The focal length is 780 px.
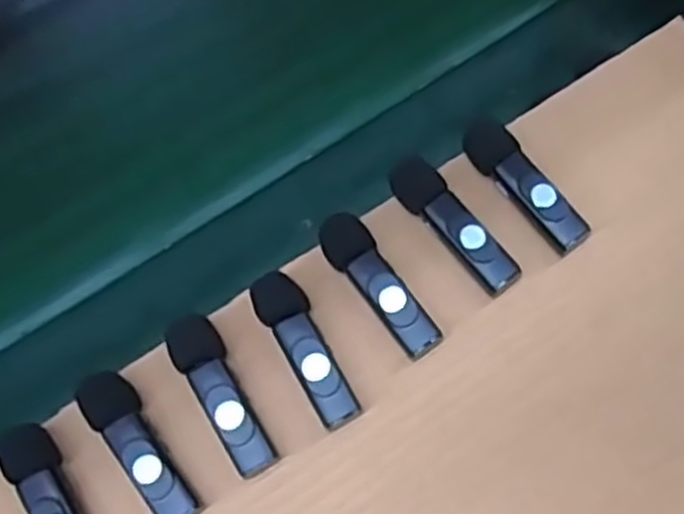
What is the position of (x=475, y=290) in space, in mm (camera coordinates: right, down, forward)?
(54, 14, 308)

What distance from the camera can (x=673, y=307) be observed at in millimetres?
291

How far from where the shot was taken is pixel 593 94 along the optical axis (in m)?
0.325

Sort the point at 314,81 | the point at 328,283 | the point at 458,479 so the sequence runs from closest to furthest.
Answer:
the point at 458,479 → the point at 328,283 → the point at 314,81

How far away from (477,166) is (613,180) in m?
0.056

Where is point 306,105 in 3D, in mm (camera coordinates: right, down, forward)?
(-16, -78, 430)

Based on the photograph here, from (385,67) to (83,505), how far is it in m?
0.263

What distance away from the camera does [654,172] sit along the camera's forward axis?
0.313 meters

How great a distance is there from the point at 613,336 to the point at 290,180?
0.588 ft

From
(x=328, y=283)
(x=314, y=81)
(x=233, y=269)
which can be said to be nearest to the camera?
(x=328, y=283)

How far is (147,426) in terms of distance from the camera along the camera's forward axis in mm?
304

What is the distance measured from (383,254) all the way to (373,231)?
10mm

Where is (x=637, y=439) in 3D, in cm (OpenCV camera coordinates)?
(11.1, 6.8, 27.6)

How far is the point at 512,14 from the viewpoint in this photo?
41.9 cm

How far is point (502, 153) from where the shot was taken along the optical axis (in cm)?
31.7

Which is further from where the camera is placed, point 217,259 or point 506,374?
point 217,259

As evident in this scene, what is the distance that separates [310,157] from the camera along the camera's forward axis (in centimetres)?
40.2

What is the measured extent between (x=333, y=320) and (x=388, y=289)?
27mm

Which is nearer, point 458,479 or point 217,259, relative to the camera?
point 458,479

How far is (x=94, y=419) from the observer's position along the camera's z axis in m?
0.301

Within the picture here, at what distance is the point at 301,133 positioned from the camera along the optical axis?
0.417 m
